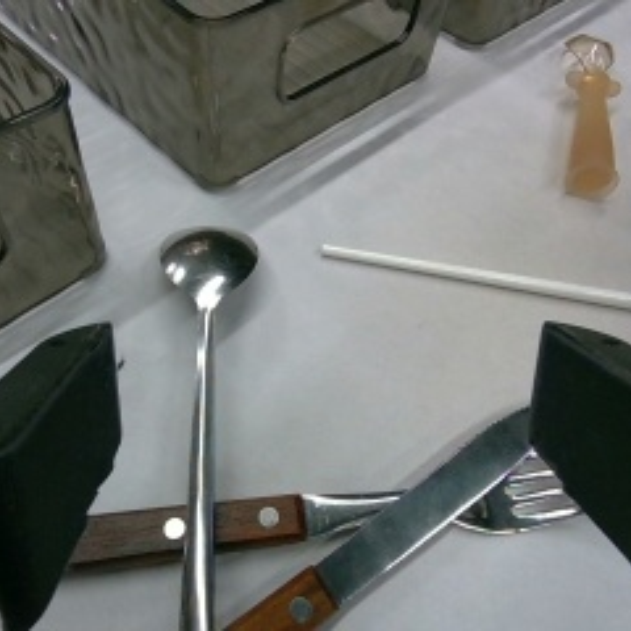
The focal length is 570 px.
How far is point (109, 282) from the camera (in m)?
0.216
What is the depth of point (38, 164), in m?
0.165
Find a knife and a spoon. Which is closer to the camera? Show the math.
Knife: at (316, 592), depth: about 15.4 cm
Spoon: at (209, 256), depth: about 21.7 cm
Compare the depths: 15.4 < 21.7
Closer: knife
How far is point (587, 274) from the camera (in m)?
0.233
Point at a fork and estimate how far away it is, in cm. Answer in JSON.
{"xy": [127, 540], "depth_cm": 16.0}
